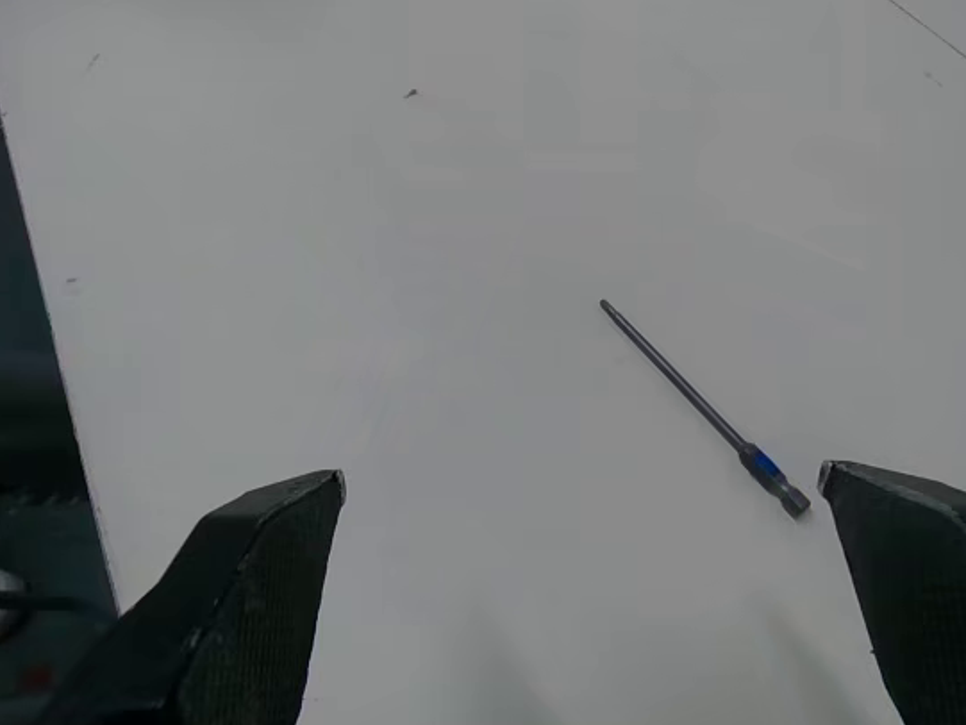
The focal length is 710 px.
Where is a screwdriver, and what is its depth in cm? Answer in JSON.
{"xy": [766, 474], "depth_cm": 19.8}
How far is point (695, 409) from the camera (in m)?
0.214
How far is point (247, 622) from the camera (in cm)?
6.8
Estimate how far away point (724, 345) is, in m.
0.225
